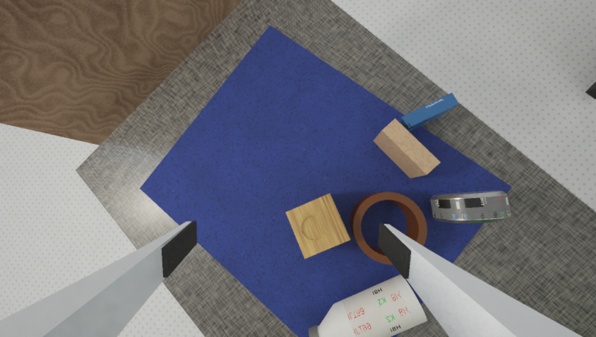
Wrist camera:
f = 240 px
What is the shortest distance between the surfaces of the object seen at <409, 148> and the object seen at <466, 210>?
3.3 centimetres
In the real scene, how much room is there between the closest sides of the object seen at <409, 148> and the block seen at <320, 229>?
11.0 centimetres
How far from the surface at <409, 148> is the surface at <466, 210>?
9.9 centimetres
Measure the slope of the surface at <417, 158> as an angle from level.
1°
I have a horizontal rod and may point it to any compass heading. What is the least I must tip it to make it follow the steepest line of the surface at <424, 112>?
0°
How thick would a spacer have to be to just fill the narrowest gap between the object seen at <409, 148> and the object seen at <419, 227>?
3.6 centimetres
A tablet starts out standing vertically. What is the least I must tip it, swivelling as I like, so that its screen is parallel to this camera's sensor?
80°
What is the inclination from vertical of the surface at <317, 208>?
90°
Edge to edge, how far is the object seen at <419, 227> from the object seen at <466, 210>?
1.5 centimetres
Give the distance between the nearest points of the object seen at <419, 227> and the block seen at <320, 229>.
0.7 centimetres
